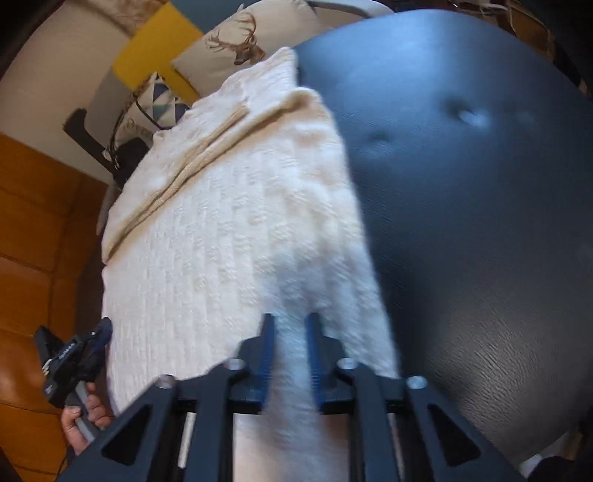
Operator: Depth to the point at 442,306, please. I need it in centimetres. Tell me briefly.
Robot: The depth is 8.9 cm.
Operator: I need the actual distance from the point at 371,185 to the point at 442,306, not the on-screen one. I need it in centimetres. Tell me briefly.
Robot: I get 7.8 cm.
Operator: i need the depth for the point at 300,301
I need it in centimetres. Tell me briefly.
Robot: It's 12.3 cm away.
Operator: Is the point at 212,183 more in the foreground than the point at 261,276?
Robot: No
